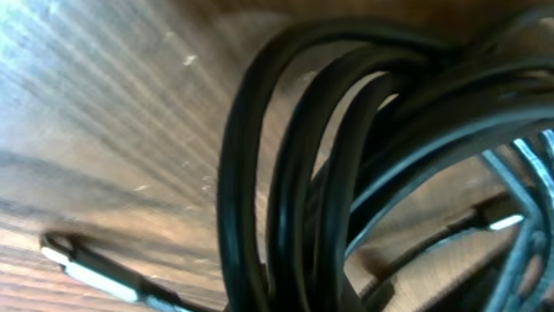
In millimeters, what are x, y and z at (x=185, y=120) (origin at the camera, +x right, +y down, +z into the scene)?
(-20, -8, 88)

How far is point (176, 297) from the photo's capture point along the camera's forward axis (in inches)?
6.36

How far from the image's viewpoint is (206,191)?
0.11 metres

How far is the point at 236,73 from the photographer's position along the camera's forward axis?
0.08 meters

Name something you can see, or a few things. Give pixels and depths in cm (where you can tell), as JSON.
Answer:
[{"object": "cables", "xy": [399, 130]}, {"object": "silver plug", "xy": [92, 273], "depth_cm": 12.1}]

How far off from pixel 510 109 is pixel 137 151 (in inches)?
3.13

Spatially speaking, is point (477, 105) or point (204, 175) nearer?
point (477, 105)

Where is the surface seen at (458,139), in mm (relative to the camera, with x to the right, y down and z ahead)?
(36, -3, 77)

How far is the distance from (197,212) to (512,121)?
85 millimetres

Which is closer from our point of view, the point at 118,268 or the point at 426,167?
the point at 426,167

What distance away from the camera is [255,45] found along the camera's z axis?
7.5cm

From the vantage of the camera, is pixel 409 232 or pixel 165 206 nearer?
pixel 165 206

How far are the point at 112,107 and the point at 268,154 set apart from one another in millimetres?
37

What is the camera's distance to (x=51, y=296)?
140 mm

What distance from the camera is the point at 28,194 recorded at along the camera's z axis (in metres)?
0.10

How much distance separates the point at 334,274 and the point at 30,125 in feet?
0.21

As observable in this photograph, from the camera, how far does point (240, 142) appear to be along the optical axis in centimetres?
6.3

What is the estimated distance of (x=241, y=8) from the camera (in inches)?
2.70
